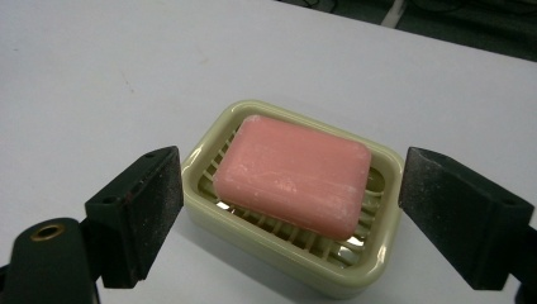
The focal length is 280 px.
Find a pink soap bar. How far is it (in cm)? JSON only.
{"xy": [293, 170], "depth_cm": 14.2}
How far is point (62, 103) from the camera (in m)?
0.243
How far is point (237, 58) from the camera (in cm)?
26.4
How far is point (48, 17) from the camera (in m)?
0.321
